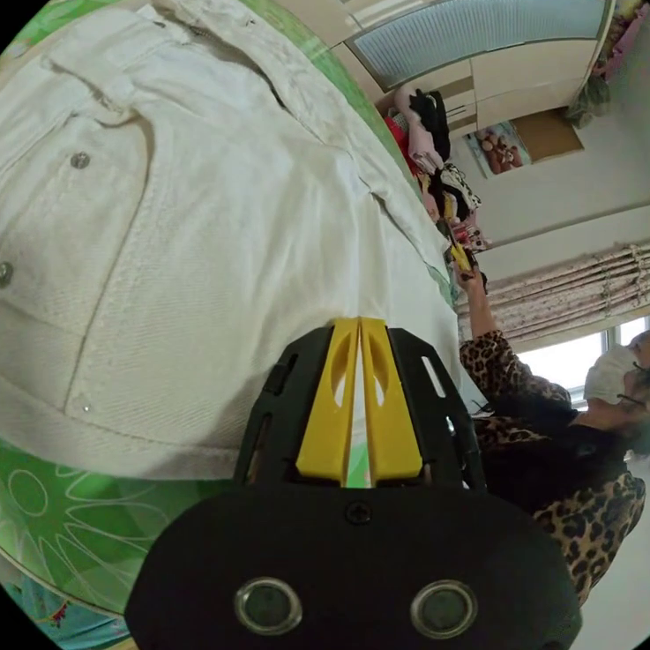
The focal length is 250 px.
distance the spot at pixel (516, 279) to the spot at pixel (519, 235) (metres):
0.44
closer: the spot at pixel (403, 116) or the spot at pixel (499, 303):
spot at pixel (403, 116)
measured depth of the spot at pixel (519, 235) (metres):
1.85
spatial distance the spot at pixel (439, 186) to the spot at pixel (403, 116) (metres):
0.79
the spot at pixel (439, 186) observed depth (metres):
1.67
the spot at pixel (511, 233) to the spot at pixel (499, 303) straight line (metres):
0.73
